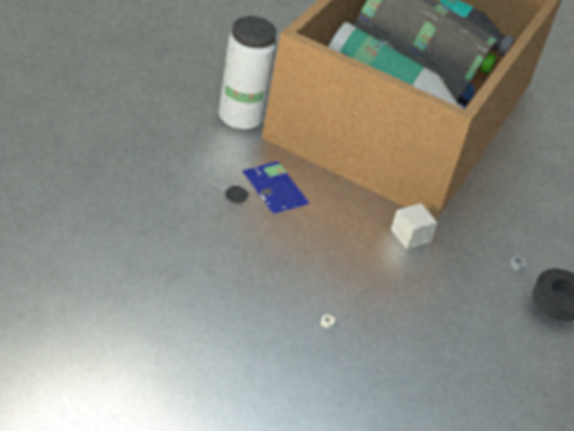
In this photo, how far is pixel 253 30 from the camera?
52.65 inches

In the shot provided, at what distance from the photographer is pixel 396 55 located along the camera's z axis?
1375 mm

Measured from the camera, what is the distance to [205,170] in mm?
1355

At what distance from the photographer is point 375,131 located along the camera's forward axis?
1.317 meters

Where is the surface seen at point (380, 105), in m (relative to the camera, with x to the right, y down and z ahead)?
(0.115, -0.135, 1.290)

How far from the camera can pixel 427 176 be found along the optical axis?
1.317m

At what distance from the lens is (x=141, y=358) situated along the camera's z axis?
1.130m

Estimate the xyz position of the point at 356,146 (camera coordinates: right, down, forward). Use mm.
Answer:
(89, -88, 1347)

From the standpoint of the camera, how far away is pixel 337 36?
4.511ft

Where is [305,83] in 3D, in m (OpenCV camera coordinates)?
(0.023, -0.167, 1.329)

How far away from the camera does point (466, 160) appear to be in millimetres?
1354

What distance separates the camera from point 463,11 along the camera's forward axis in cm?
149.4
